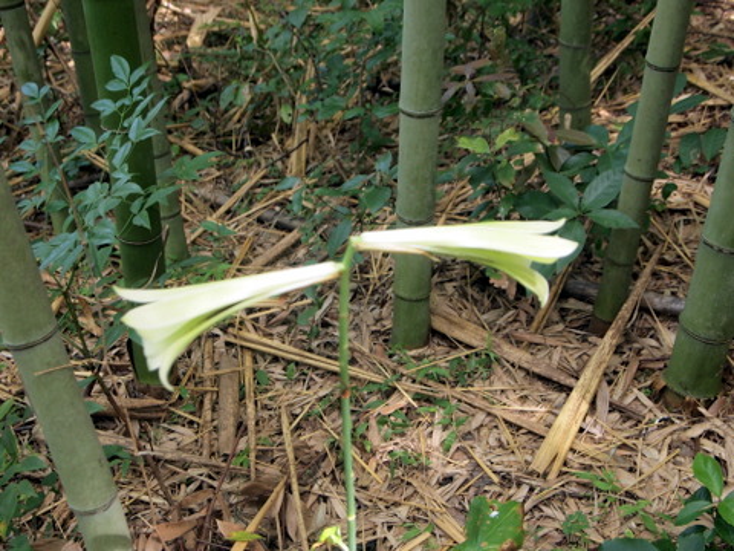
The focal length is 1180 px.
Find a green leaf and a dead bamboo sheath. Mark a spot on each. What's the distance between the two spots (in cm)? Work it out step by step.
Green leaf: at (612, 219), depth: about 197.9 cm
Dead bamboo sheath: at (586, 386), depth: about 206.6 cm
Gap across the image: about 28.9 cm
Depth gap = 206.6 - 197.9 = 8.7 cm
Total distance = sqrt(gap across the image^2 + depth gap^2) = sqrt(28.9^2 + 8.7^2) = 30.2 cm
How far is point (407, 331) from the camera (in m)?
2.176
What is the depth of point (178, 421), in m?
2.091
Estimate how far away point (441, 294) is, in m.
2.306
